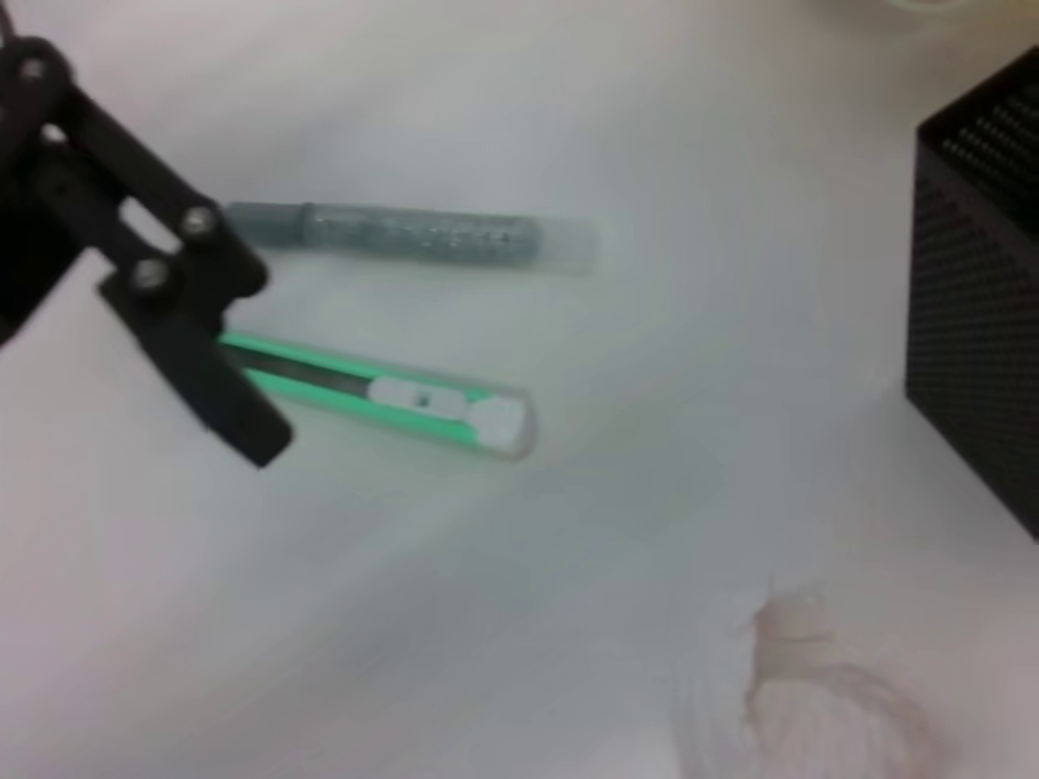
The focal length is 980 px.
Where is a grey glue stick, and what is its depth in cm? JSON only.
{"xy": [406, 237], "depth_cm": 31.4}
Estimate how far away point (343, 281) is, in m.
0.321
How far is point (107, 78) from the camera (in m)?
0.402
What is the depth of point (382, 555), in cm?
27.6
